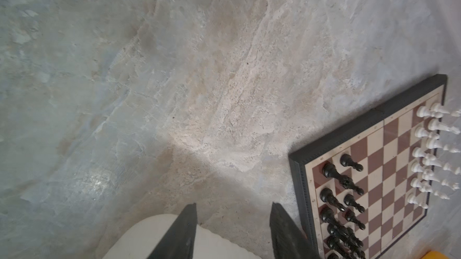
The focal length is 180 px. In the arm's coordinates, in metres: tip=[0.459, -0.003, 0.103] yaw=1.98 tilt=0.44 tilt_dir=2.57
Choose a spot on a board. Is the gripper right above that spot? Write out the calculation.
Board: pixel (376, 138)
Where the gripper would land: (199, 146)
Offset right in the picture ~ 0.246 m
Offset up in the picture ~ -0.018 m, after correcting for the viewing angle (in raw pixels, the point is above the landing spot)
Picture right, in the arm's axes = (cos(yaw), sin(yaw)) = (cos(1.98), sin(1.98)) = (-0.398, 0.917)
Picture up, in the arm's axes = (-sin(yaw), cos(yaw)) = (-0.917, -0.398)
Move = offset right * picture right + offset up * picture up = 0.246 * (-0.398, 0.917) + (-0.018) * (-0.917, -0.398) = (-0.081, 0.233) m
New position = tip + move = (0.459, -0.003) + (-0.081, 0.233) = (0.378, 0.230) m
Length of the move = sqrt((-0.081)**2 + 0.233**2) = 0.247 m
Lined up (within 0.02 m)? 0.247 >= 0.02, so no
